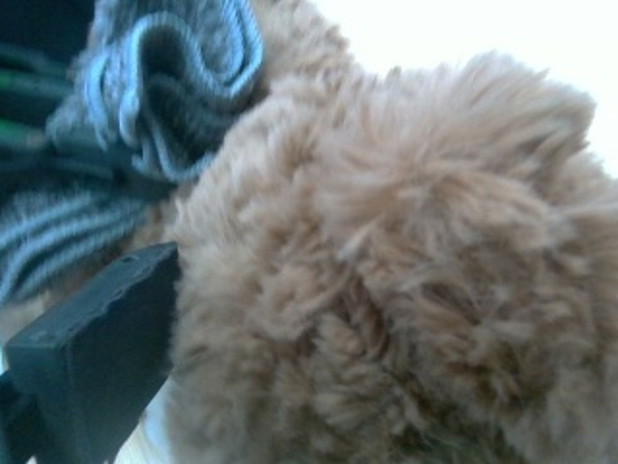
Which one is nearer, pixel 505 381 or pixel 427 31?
pixel 505 381

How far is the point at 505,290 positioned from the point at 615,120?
205mm

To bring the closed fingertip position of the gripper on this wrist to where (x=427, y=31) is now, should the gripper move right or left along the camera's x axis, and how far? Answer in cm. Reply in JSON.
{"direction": "right", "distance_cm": 8.4}

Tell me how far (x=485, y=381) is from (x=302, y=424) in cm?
3.1

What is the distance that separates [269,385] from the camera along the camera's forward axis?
7.4cm

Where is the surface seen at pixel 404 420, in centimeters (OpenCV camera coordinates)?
(1.6, 3.1, 6.8)

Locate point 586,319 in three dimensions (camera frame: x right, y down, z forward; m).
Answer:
(0.044, 0.014, 0.062)

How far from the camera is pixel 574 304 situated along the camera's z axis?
0.063 metres

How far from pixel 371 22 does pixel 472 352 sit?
414mm

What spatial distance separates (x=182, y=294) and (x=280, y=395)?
2.8 cm

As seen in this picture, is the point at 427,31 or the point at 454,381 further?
the point at 427,31

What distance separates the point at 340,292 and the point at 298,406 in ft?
0.068

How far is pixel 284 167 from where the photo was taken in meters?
0.085

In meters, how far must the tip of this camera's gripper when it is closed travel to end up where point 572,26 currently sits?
0.278

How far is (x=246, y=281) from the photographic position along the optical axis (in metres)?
0.080

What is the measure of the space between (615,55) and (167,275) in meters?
0.290

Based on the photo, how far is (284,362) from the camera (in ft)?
0.245

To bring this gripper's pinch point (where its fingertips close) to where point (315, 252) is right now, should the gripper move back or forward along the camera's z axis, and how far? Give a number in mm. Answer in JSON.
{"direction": "back", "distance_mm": 34}

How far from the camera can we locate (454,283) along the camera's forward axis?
6.8 cm

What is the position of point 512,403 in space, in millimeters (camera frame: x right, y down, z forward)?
(32, 27, 63)

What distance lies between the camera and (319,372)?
0.071 m

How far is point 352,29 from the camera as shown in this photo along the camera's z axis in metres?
0.416

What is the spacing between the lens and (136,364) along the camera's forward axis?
7.2cm

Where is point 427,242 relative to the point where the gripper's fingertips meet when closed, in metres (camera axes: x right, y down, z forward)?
(0.001, -0.007, -0.042)
